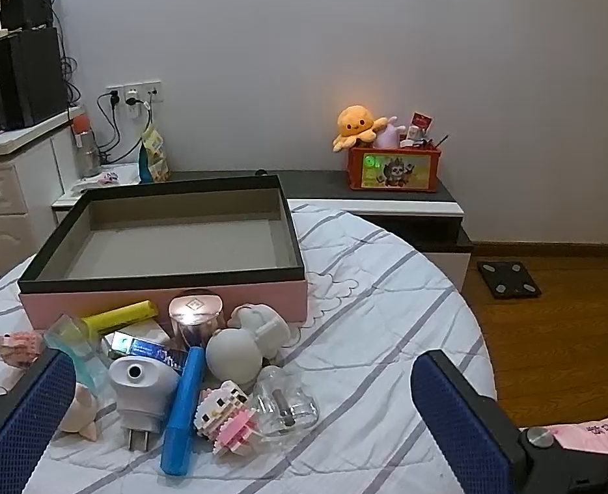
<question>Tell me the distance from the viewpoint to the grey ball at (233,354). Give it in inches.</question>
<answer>11.6 in</answer>
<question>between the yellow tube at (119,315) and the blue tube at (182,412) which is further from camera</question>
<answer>the yellow tube</answer>
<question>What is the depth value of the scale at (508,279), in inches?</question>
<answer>63.4 in</answer>
